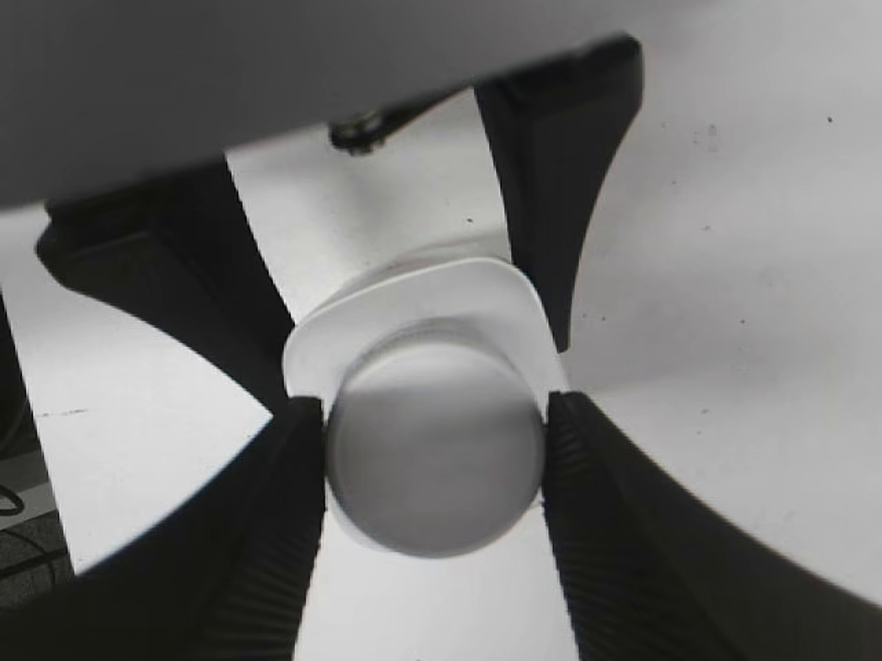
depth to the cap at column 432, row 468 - 11.8 centimeters
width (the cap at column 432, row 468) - 3.7 centimeters
